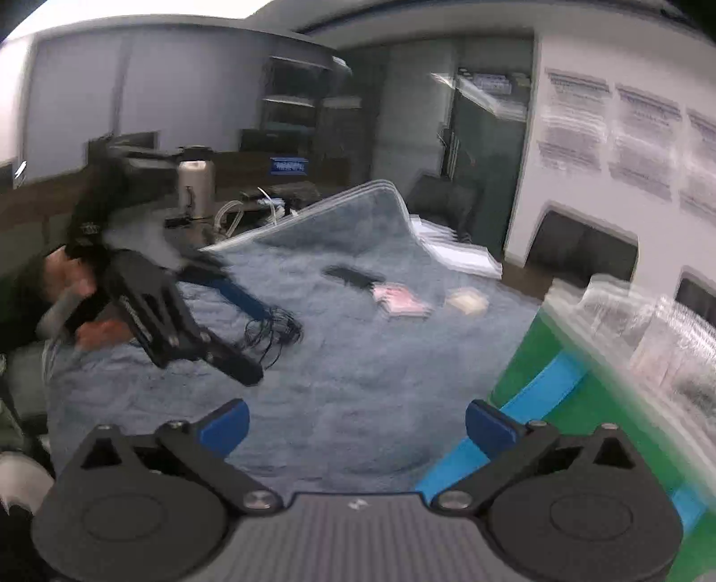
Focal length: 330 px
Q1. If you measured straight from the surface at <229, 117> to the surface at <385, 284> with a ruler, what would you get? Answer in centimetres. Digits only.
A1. 366

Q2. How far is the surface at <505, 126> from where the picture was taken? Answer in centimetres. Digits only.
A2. 241

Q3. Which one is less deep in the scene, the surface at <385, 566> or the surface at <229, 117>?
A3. surface at <385, 566>

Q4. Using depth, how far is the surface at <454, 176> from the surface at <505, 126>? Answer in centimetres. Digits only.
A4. 75

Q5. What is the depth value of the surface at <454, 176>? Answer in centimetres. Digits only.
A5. 297

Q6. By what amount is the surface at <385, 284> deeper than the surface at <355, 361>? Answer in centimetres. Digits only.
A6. 20

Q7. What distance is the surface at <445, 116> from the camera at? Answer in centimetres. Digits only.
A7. 280

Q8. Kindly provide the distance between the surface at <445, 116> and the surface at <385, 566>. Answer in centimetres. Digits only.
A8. 359

